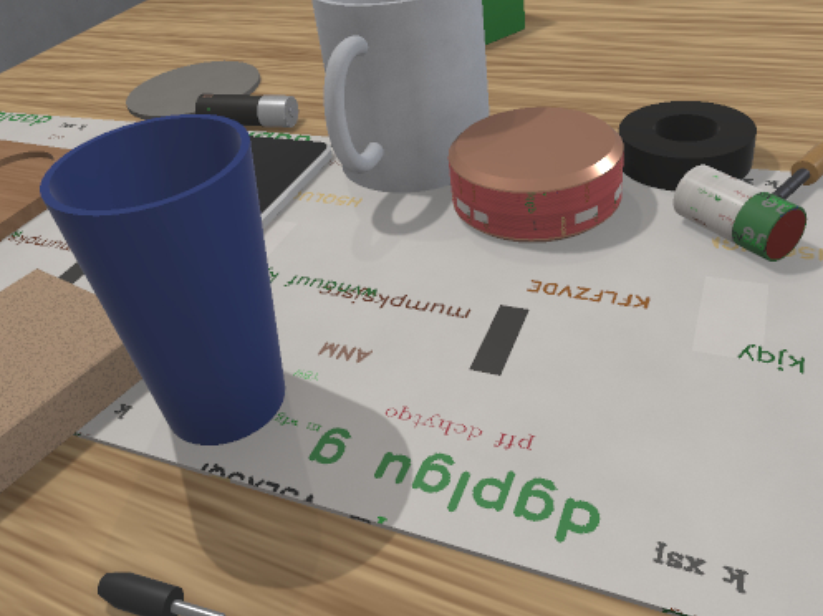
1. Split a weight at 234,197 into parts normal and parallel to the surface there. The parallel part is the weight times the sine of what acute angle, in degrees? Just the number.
85
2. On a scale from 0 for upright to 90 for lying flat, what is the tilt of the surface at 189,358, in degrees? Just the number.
5
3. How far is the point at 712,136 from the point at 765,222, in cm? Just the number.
8.5
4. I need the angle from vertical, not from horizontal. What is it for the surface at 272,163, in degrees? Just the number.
90
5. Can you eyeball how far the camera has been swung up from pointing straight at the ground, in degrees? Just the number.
52
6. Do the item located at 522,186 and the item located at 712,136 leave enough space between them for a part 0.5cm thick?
yes
